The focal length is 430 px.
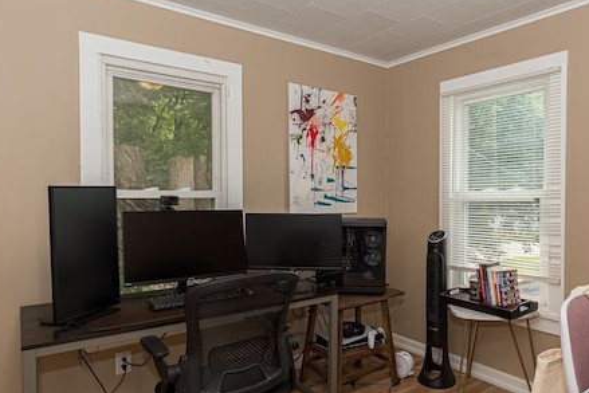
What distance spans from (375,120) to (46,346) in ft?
9.40

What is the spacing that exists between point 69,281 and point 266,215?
1166 millimetres

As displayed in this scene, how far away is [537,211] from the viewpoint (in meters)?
2.68

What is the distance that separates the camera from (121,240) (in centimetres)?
266

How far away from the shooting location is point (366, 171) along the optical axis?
3.67 meters

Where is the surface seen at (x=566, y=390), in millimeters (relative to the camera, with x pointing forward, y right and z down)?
(1247, 869, 622)

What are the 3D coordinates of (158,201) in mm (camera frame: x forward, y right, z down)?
(2811, -839, 37)

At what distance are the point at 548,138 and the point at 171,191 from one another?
8.05 feet

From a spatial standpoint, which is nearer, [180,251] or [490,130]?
[180,251]

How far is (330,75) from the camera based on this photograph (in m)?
3.47

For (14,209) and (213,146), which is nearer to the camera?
(14,209)

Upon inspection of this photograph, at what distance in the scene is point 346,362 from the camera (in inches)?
125

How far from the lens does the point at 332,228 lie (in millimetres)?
2859

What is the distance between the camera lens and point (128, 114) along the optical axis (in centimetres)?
273

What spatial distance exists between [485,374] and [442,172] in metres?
1.55

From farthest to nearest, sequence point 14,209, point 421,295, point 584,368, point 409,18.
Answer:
point 421,295, point 409,18, point 14,209, point 584,368

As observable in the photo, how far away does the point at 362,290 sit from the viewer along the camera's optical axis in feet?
9.77

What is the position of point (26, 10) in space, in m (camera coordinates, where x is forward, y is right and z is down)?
(2.42, -1.37, -0.96)

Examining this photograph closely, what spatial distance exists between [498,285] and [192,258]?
6.12 ft

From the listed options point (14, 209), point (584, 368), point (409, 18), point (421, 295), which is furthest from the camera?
point (421, 295)

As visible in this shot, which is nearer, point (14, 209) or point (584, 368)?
point (584, 368)

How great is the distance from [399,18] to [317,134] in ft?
3.37

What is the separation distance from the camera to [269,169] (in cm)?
315
